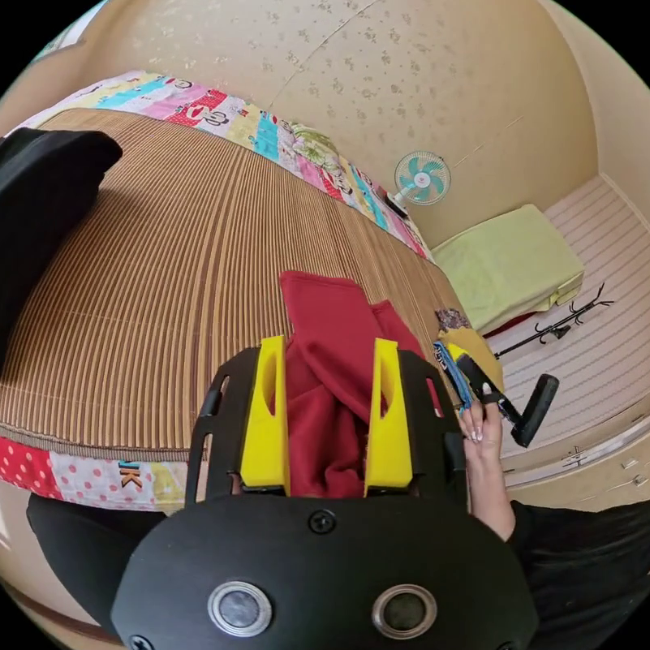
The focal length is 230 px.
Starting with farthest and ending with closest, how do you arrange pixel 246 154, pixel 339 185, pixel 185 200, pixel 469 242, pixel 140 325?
pixel 469 242 > pixel 339 185 > pixel 246 154 > pixel 185 200 > pixel 140 325

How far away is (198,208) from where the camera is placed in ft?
1.195

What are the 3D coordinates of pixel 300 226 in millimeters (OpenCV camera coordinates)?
(-63, -250, 556)

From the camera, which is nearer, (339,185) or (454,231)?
(339,185)

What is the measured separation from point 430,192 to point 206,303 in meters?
1.523

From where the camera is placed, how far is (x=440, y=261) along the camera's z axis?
2.058m

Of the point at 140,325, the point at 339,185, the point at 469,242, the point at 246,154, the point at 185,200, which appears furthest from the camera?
the point at 469,242

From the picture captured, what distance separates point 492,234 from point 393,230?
1.470 meters

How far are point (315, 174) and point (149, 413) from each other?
100.8 centimetres

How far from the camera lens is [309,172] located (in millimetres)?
839

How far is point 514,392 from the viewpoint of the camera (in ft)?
5.747

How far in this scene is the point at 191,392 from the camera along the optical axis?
220 mm

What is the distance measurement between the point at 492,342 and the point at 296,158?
2.315 m

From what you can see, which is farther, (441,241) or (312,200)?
(441,241)

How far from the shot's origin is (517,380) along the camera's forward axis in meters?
1.755

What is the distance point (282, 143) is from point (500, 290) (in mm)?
1971

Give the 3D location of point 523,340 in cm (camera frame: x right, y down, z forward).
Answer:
(193.8, 11.0, 173.1)

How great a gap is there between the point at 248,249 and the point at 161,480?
14.59 inches

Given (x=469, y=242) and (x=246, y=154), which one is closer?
(x=246, y=154)

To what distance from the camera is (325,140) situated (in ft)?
3.392

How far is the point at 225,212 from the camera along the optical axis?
40.3cm

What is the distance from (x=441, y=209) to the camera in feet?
5.611

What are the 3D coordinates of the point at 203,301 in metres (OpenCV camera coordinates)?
(-0.165, -0.034, 0.287)
